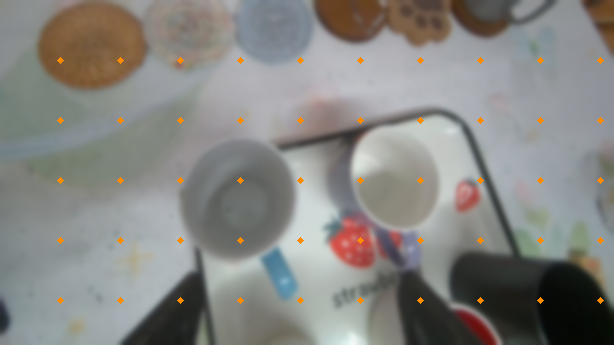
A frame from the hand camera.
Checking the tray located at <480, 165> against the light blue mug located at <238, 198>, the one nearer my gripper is the light blue mug.
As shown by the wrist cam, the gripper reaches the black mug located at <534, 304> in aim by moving down.
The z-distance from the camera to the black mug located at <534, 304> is 208 millimeters.
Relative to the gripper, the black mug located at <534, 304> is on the right.
